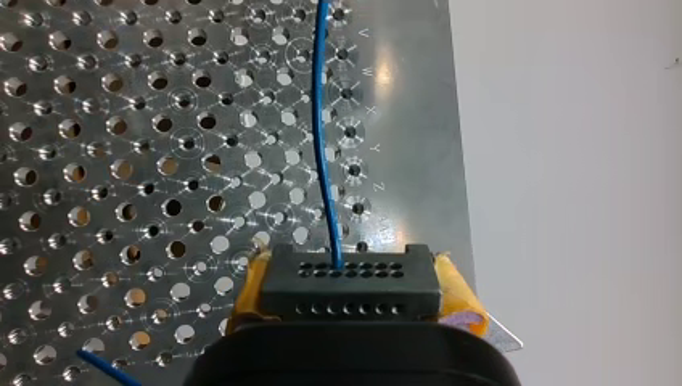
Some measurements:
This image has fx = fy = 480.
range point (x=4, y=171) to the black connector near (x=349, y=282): 0.188 m
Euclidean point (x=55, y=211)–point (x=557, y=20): 0.289 m
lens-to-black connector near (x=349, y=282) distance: 0.108 m
